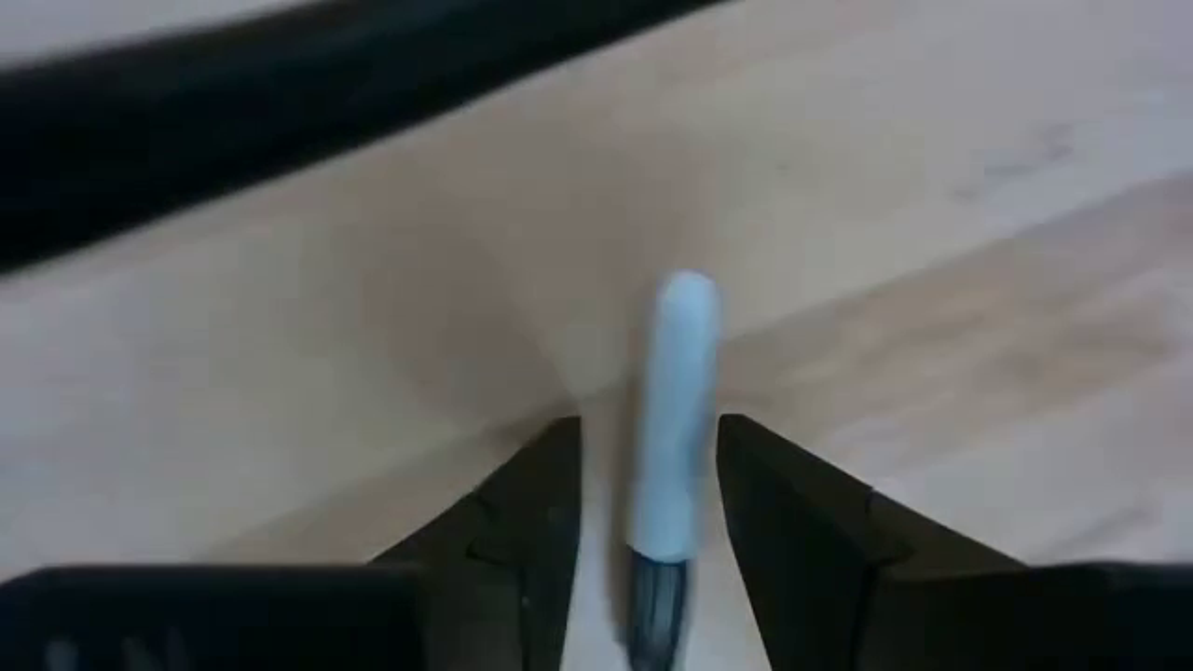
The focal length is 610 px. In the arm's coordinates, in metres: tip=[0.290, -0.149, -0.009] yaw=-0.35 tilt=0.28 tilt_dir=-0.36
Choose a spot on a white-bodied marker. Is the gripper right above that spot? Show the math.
White-bodied marker: at (666, 420)
Where the gripper would land: (653, 441)
Error right in the image ~ 0.003 m
Error up in the image ~ 0.004 m
Image right, in the arm's axes = (cos(yaw), sin(yaw)) = (cos(-0.35), sin(-0.35)) = (0.939, -0.343)
Image up, in the arm's axes = (-sin(yaw), cos(yaw)) = (0.343, 0.939)
Move = error right * image right + error up * image up = 0.003 * (0.939, -0.343) + 0.004 * (0.343, 0.939) = (0.004, 0.003) m
Goal = tip + move = (0.290, -0.149) + (0.004, 0.003) = (0.294, -0.146) m
Length of the move = sqrt(0.004**2 + 0.003**2) = 0.005 m
Lined up (within 0.02 m)? 0.005 < 0.02, so yes
